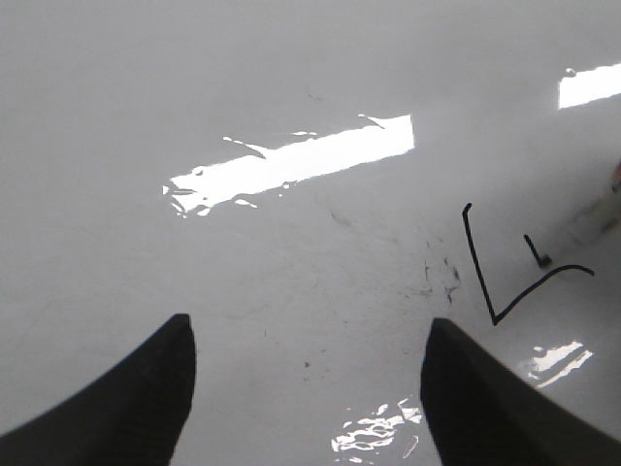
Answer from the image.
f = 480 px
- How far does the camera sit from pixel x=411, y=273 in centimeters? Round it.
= 23
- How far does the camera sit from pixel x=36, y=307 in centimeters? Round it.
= 20
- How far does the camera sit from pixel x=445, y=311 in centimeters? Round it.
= 23
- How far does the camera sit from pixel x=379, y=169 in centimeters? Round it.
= 25
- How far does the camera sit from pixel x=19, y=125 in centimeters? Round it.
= 23
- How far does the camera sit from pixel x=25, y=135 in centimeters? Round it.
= 23
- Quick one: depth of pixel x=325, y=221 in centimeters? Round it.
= 23
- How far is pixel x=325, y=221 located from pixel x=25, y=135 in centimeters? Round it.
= 15
